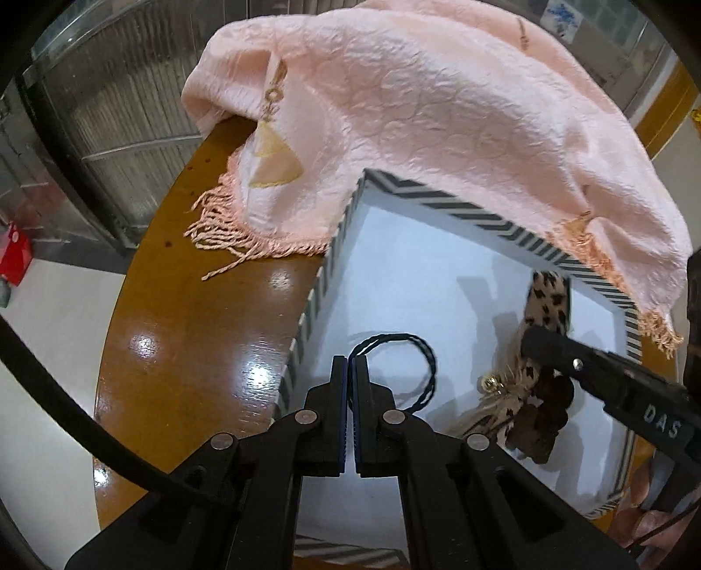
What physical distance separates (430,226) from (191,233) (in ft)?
0.610

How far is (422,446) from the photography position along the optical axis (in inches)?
2.52

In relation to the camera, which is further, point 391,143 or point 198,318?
point 391,143

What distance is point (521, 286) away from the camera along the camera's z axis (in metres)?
0.191

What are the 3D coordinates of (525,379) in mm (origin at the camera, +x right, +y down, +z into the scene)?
(103, 50, 129)

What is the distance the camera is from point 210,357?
0.149 metres

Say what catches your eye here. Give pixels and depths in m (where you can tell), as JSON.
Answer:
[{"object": "black twisted cord necklace", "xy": [427, 365]}, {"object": "white floor", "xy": [47, 307]}, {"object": "glossy brown table", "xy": [197, 342], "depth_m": 0.152}, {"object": "glass cabinet", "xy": [110, 110]}, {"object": "small gold bell", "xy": [488, 382], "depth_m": 0.156}]

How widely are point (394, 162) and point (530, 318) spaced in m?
0.170

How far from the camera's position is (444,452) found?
0.066 m

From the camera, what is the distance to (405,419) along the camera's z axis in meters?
0.076

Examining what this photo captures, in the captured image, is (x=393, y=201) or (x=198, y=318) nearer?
(x=198, y=318)

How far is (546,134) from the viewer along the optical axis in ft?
0.489

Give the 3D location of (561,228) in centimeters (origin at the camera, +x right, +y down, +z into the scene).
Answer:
(24.4, -7.6, 23.6)

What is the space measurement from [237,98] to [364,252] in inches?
5.85

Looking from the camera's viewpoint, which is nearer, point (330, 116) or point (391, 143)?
point (330, 116)

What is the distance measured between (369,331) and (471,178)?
0.590 feet

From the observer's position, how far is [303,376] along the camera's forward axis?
0.146m

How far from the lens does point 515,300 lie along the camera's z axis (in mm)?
186
